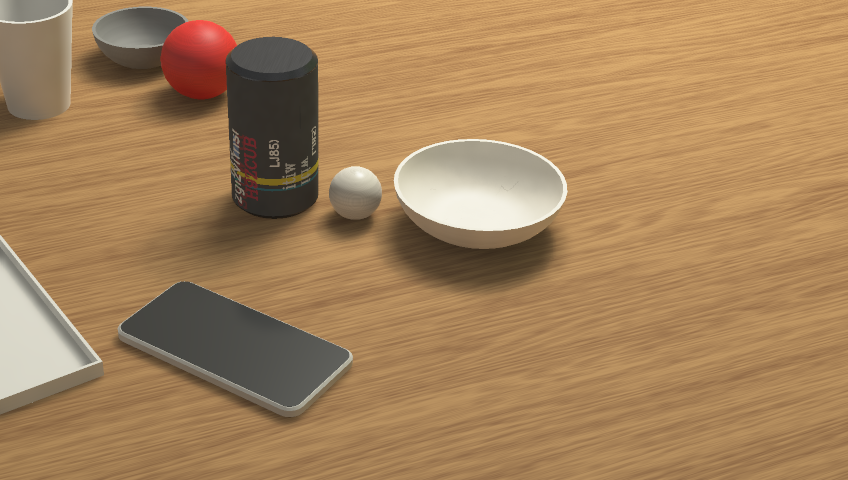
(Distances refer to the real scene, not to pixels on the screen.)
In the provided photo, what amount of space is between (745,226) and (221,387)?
1.401ft

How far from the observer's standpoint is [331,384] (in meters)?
0.868

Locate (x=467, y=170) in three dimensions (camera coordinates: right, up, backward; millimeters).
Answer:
(34, 54, -1065)

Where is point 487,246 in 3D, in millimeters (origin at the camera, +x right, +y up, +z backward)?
(45, -5, -978)

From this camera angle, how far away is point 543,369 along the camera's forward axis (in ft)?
2.930

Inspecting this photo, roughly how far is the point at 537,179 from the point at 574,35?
307 millimetres

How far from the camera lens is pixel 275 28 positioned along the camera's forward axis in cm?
129.7

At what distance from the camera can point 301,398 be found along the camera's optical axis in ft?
2.780

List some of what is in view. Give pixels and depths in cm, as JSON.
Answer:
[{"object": "ball", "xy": [197, 59], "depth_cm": 113.1}, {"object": "can", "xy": [273, 126], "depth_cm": 97.8}]

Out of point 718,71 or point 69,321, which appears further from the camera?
point 718,71

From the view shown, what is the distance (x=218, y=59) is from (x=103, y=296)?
27.8 centimetres

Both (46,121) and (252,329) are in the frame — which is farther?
(46,121)

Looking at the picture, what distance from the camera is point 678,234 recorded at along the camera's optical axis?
1032 millimetres

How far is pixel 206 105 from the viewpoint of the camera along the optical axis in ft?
3.831

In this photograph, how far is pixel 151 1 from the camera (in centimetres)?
133.6

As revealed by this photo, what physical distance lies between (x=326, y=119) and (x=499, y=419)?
0.394 m

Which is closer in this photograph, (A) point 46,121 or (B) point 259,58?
(B) point 259,58

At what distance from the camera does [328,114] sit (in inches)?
45.79
